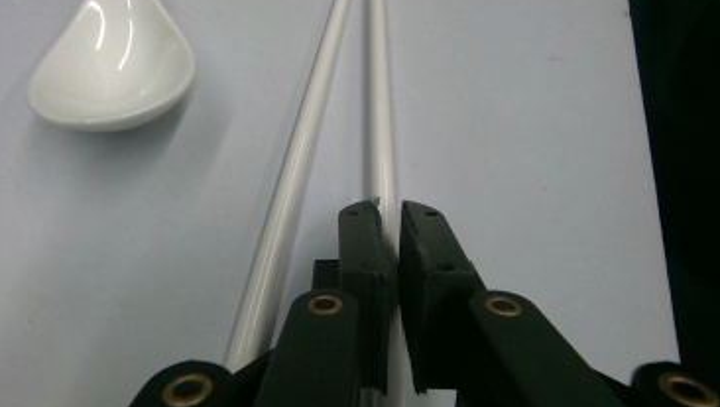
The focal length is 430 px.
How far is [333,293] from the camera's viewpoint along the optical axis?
7.2 cm

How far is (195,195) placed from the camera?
120 mm

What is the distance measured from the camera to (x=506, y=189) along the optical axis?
0.13m

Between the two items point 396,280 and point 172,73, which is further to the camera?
point 172,73

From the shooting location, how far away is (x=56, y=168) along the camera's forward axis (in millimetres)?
120

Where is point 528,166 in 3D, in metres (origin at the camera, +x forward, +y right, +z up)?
(0.134, 0.052, 0.012)

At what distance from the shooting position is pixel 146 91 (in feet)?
0.41

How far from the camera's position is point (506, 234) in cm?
12.3

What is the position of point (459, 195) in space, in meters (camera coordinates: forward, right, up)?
(0.127, 0.029, 0.002)

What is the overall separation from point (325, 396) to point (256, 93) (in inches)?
4.28

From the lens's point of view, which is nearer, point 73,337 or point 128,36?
point 73,337

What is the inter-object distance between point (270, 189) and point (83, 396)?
0.07 meters

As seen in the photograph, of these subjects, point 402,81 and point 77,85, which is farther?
point 402,81

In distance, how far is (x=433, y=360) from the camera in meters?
0.08

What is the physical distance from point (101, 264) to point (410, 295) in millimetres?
81

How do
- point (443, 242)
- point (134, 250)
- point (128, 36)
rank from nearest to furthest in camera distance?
1. point (443, 242)
2. point (134, 250)
3. point (128, 36)

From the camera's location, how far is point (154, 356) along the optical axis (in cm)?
10.0

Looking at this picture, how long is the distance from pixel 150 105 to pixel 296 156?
0.136 ft

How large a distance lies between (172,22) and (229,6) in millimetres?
25

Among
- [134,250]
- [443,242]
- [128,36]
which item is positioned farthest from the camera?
[128,36]

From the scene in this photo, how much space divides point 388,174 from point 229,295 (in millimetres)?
55

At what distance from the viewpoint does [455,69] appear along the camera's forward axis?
0.15 meters

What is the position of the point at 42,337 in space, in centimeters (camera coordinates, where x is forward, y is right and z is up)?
(10.0, -7.7, -3.2)
